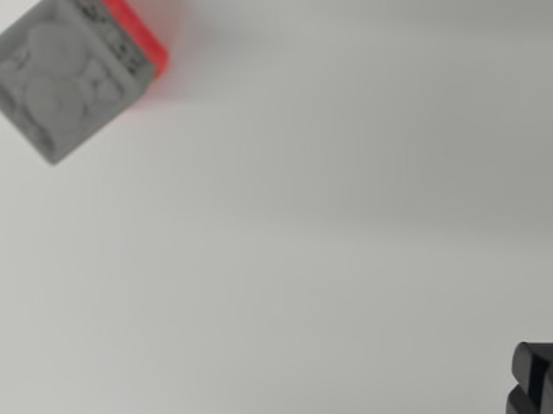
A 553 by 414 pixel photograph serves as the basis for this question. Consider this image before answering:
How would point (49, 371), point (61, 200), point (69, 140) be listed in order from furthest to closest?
1. point (49, 371)
2. point (61, 200)
3. point (69, 140)

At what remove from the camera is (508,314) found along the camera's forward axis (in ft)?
1.507

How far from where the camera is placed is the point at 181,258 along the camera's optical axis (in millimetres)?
434

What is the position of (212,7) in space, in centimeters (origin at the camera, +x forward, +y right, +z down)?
(37.8, -3.6, -11.1)

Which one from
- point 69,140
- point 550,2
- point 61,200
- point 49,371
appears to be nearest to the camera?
point 69,140

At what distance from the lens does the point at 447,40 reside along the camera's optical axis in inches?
15.40

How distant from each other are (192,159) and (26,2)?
127mm

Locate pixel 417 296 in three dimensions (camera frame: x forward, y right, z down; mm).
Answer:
(452, 91, 58)

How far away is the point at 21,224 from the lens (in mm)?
420

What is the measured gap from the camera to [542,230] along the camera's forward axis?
438 mm

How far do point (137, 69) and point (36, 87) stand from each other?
1.74 inches

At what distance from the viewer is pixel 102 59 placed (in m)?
0.283

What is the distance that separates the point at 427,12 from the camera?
0.385 metres

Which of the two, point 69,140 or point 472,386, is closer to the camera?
point 69,140

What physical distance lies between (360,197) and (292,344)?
0.364 feet

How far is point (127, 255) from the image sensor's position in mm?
431

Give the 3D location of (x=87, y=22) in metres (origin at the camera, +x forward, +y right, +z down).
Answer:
(0.278, -0.078, -0.076)

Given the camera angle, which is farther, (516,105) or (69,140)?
(516,105)

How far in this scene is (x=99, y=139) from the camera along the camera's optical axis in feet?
1.321

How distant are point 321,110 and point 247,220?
82 millimetres

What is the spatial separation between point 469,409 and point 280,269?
0.554 feet

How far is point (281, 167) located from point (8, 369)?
22.7cm

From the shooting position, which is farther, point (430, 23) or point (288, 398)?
point (288, 398)
